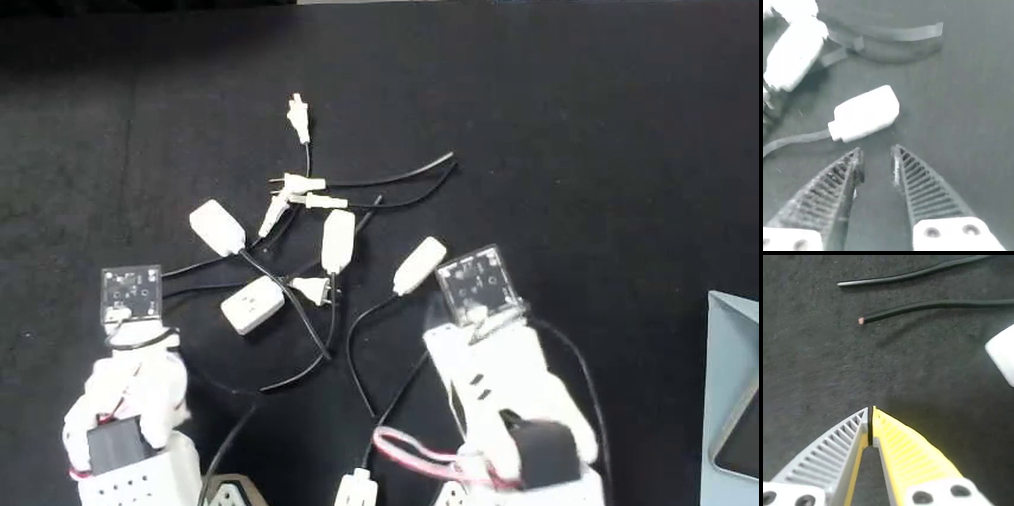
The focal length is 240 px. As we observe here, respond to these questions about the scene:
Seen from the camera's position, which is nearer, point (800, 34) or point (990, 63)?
point (800, 34)

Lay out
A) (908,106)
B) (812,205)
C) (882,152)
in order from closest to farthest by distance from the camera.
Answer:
(812,205) < (882,152) < (908,106)

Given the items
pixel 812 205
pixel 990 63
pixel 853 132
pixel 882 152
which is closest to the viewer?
pixel 812 205

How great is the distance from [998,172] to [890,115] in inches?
4.55

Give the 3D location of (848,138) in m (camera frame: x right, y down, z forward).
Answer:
(-0.032, 0.010, 0.189)

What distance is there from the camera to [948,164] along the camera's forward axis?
0.696 ft

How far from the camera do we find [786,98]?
0.20m

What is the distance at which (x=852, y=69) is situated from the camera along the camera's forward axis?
8.94 inches

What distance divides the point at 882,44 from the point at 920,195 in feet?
0.62

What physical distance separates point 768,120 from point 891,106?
101 mm

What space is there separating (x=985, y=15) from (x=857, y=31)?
162 millimetres

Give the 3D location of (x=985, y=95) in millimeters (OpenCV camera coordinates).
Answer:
(101, -31, 249)

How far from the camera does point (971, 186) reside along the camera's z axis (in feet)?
0.69

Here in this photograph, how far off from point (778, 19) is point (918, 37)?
14.3 cm

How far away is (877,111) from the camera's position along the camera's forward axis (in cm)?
18.2

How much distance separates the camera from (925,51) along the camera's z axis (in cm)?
25.4

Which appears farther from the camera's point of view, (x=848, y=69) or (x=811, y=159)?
(x=848, y=69)

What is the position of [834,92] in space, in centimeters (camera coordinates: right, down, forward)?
(-4.9, -3.0, 21.4)

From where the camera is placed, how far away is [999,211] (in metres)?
0.21

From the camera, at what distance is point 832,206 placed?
9.0 centimetres

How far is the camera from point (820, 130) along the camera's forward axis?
0.20 meters

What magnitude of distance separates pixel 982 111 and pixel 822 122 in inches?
6.11

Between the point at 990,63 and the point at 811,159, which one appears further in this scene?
the point at 990,63
